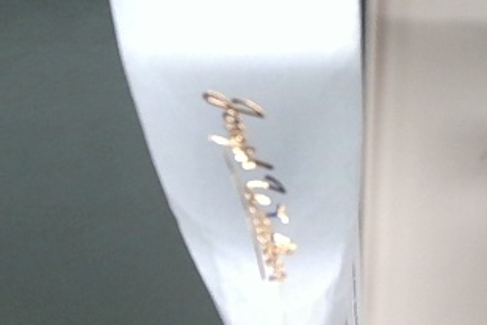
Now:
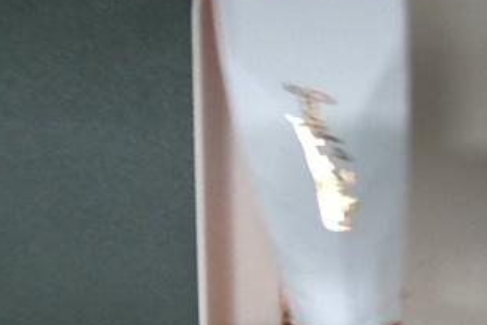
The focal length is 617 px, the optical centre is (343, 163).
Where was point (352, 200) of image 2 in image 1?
moved
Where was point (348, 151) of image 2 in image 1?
moved
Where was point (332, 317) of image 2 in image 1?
moved
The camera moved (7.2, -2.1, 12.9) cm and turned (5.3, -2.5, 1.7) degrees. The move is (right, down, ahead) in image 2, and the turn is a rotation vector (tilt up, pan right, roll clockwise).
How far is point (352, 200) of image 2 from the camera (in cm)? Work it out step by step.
Same point in image 1: it moved, so can't triangulate
Depth by eye ≈ 11.9 cm
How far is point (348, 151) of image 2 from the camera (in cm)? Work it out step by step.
Same point in image 1: it moved, so can't triangulate
Depth by eye ≈ 11.8 cm
